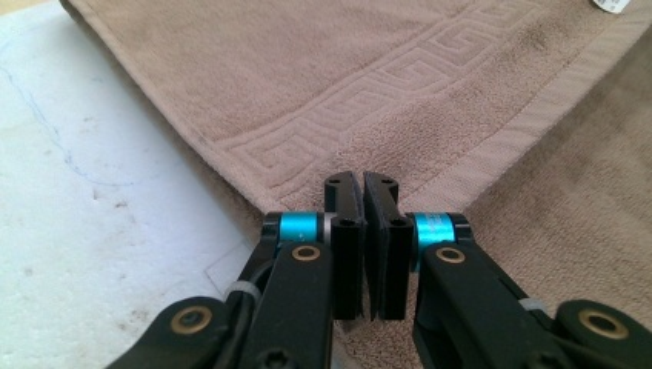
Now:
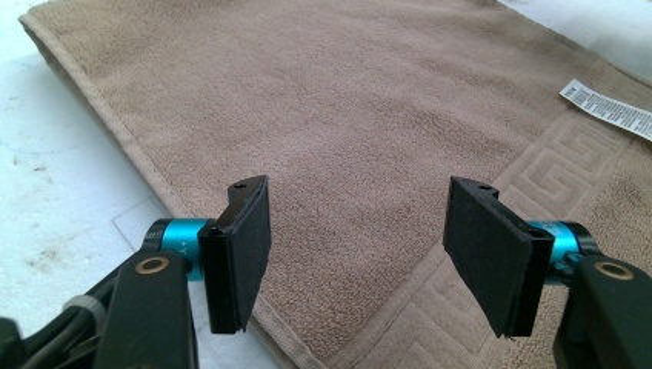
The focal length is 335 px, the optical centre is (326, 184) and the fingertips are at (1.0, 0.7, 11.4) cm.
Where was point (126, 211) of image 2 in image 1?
[219, 259]
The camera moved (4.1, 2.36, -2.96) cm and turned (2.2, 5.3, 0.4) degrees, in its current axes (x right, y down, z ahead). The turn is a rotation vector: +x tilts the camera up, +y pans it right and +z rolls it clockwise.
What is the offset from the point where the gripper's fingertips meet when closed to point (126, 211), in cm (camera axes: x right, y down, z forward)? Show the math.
In image 1: (219, 259)
Lens distortion: small
With the camera's turn undone = (219, 259) rotated by (-2.2, -5.3, -0.4) degrees = (183, 276)
Disparity in y = 276 - 211 = 65 px
Pixels from centre = 276 - 184 = 92 px
Depth = (focal length · move down - pixels from centre · move ahead) / disparity = (335 · 2.36 - 92 · (-2.96)) / 65 = (790.6 - (-272.32)) / 65 = 1062.92 / 65 = 16.4 cm
Right of the camera = (x - centre x) · depth / focal length = (126 - 326) · 16.4 / 335 = -9.8 cm
Down from the camera = (y - centre y) · depth / focal length = (211 - 184) · 16.4 / 335 = 1.3 cm
Offset = (right, down, depth) - fingertips = (-9.8, 1.3, 16.4) - (1.0, 0.7, 11.4) = (-10.8, 0.6, 5.0) cm
Would the fingertips close on that exact spot? no
